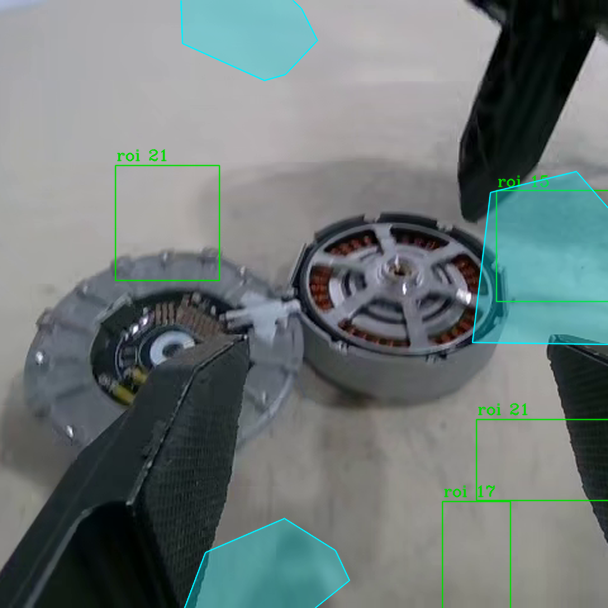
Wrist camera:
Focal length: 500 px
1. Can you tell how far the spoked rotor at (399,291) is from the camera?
195 mm
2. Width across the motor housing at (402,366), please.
78 mm
